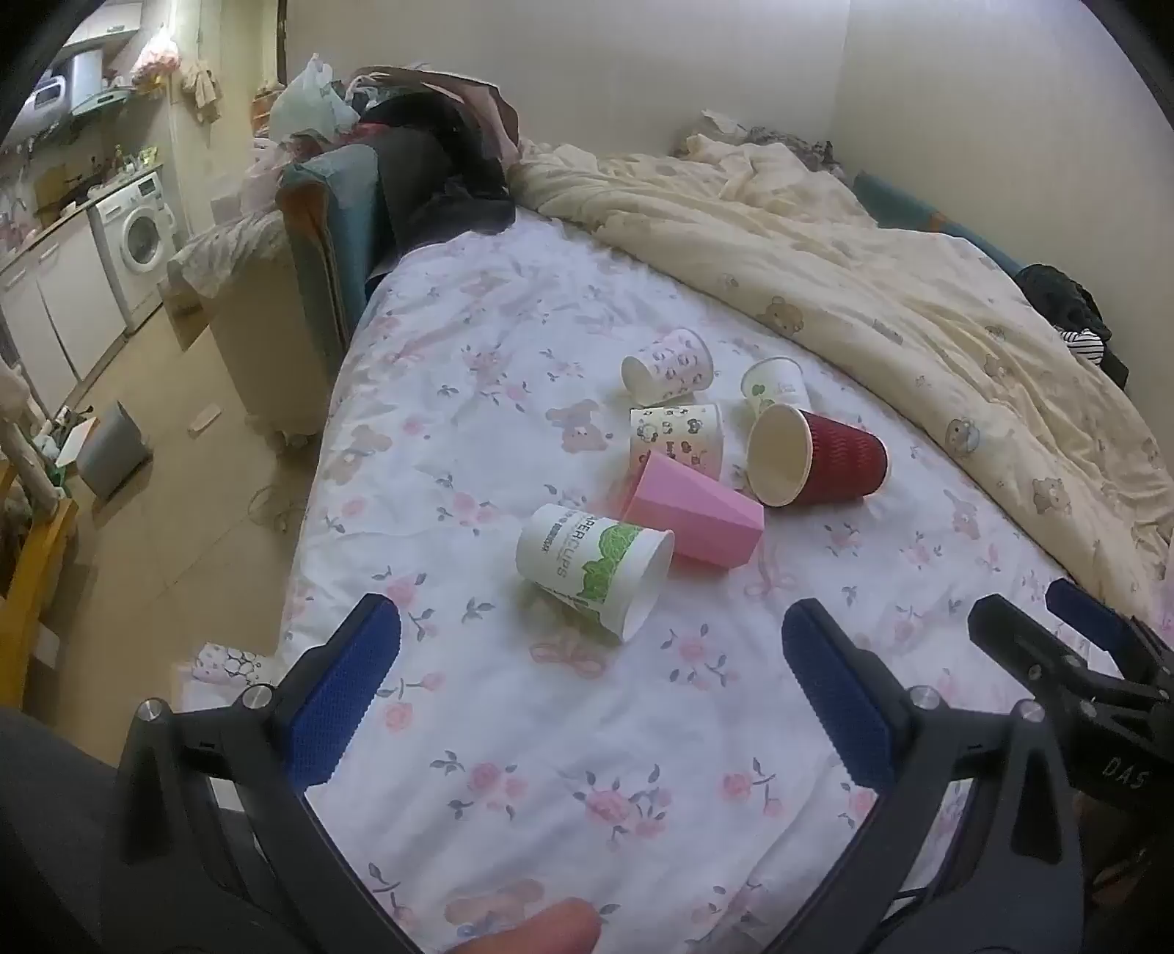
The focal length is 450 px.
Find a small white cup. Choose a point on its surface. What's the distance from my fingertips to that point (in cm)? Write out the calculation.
Where the fingertips would meet: pixel (588, 588), depth ~ 13.1 cm
Small white cup: pixel (674, 365), depth ~ 41.1 cm
Forward = object depth - fingertip depth = 41.1 - 13.1 = 28.0 cm
Right of the fingertips ~ 8.0 cm
Down from the fingertips ~ -13.3 cm
Total distance = sqrt(forward**2 + right**2 + down**2) = sqrt(28.0**2 + 8.0**2 + (-13.3)**2) = 32.0 cm
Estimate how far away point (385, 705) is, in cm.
21.6
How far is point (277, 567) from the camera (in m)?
0.739
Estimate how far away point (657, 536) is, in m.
0.252
